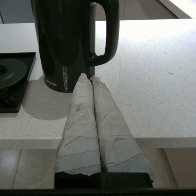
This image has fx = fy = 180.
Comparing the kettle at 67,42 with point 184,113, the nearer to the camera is the kettle at 67,42.
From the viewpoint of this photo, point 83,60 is 38.1 cm away.
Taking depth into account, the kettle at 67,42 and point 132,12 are 167.2 cm apart.
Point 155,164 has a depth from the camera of 115.3 cm.
